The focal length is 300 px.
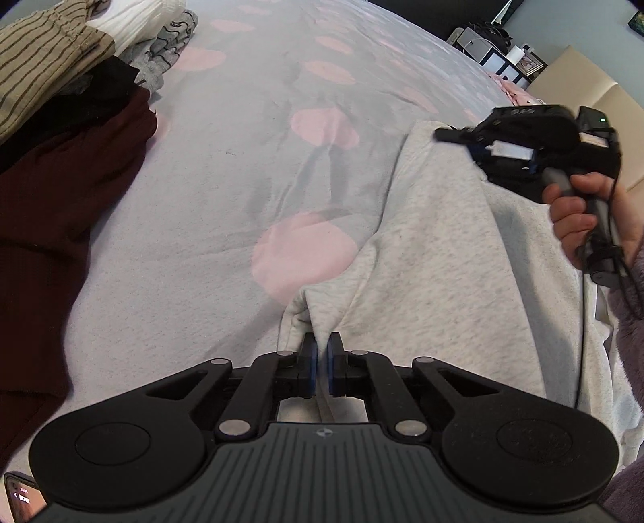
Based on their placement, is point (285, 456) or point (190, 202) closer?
point (285, 456)

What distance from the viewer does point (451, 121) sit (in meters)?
0.442

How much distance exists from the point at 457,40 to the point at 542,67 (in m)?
0.611

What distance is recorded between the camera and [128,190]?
0.529 feet

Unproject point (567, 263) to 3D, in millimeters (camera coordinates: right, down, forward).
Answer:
(379, -7, 357)

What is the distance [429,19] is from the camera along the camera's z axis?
1.495 metres

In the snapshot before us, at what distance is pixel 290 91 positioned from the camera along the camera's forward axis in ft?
0.925

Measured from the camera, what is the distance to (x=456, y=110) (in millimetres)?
492

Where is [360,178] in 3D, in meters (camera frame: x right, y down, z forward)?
(0.032, -0.079, 0.254)

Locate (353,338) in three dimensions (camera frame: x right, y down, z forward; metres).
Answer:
(0.016, 0.038, 0.160)

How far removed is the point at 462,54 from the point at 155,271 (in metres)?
1.502

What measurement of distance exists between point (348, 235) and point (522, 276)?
0.232 metres

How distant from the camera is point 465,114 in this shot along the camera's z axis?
0.504 meters

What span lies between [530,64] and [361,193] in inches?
74.74

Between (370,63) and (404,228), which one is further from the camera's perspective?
(370,63)

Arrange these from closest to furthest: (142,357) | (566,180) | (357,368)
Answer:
1. (357,368)
2. (142,357)
3. (566,180)

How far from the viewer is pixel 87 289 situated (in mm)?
128

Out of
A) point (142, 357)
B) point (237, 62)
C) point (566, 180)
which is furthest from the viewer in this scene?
point (237, 62)

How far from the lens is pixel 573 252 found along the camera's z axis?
0.197 metres

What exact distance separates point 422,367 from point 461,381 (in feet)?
0.044

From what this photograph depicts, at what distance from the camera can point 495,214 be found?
330mm

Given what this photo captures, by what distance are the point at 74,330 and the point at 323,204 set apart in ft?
0.613

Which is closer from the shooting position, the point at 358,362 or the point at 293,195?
the point at 358,362
